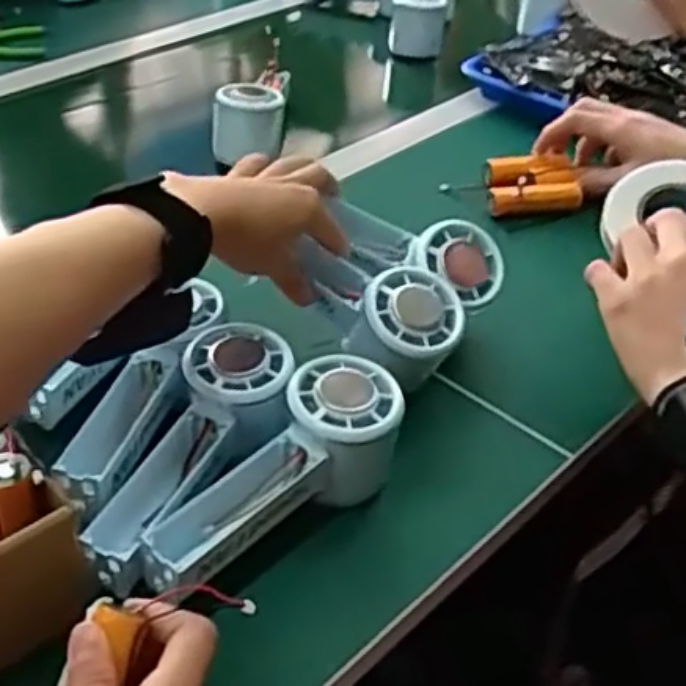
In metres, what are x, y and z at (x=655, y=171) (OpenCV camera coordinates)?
(0.193, -0.109, 0.587)

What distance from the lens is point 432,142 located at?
2.761 feet

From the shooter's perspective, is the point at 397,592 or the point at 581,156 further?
the point at 581,156

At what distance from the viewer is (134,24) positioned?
3.346 ft

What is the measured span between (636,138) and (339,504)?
15.81 inches

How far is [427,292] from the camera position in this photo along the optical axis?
521mm

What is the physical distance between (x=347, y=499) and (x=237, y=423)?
7.2cm

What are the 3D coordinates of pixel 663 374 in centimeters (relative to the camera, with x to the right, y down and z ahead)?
(16.7, 1.5, 50.3)

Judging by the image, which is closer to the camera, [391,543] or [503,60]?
[391,543]

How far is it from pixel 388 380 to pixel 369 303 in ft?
0.190

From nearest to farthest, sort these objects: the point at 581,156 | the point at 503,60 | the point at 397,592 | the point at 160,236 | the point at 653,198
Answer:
the point at 160,236
the point at 397,592
the point at 653,198
the point at 581,156
the point at 503,60

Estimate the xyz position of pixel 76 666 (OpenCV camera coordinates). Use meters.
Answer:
(-0.099, 0.118, 0.333)

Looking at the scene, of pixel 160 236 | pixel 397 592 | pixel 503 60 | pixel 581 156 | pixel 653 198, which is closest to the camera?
pixel 160 236

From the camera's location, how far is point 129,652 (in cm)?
34.6

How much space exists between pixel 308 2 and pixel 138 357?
0.754 m

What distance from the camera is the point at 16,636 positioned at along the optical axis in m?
0.381

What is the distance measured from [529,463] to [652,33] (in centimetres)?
56.5

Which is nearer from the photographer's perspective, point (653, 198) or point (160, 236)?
point (160, 236)

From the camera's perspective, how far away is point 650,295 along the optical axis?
1.699ft

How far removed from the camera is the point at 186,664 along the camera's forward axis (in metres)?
0.334

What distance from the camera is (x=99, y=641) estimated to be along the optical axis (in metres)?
0.341

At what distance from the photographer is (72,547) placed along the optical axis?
0.379 m

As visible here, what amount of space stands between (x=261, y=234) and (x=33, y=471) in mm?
164
